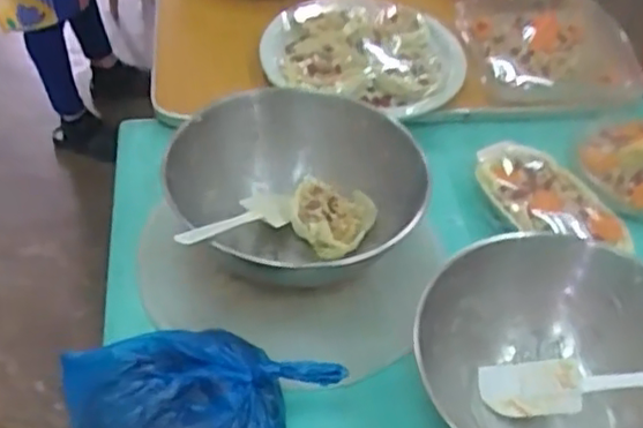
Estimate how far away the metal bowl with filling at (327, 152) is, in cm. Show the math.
Edge pixels: (163, 187), (430, 187)
Actual size ≈ 25.3 cm
Size in pixels = 430 - 163 = 267 px
Focal length ≈ 710 px
Depth = focal length × actual size / size in pixels = 710 × 25.3 / 267 = 67.3 cm
